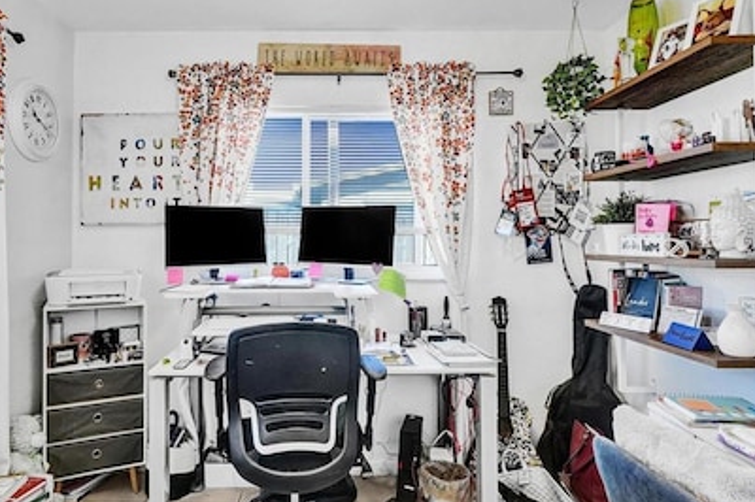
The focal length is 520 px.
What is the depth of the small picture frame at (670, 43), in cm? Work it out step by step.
Edge pixels: (687, 21), (652, 66)
Real span ≈ 23.6 cm
Apparent span = √((687 - 652)² + (66 - 21)²) = 57 px
Depth = focal length · real span / apparent span = 520 · 23.6 / 57 = 215.3 cm
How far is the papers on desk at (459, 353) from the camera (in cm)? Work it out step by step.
Edge pixels: (427, 344), (492, 361)
Real span ≈ 31.2 cm
Apparent span = √((492 - 427)² + (361 - 344)²) = 67 px
Depth = focal length · real span / apparent span = 520 · 31.2 / 67 = 242.1 cm
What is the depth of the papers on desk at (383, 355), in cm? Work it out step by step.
Edge pixels: (361, 354), (411, 359)
Real span ≈ 23.6 cm
Apparent span = √((411 - 361)² + (359 - 354)²) = 50 px
Depth = focal length · real span / apparent span = 520 · 23.6 / 50 = 245.4 cm
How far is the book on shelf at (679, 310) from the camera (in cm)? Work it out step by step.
Edge pixels: (664, 283), (663, 333)
Real span ≈ 20.7 cm
Apparent span = √((664 - 663)² + (333 - 283)²) = 50 px
Depth = focal length · real span / apparent span = 520 · 20.7 / 50 = 215.3 cm
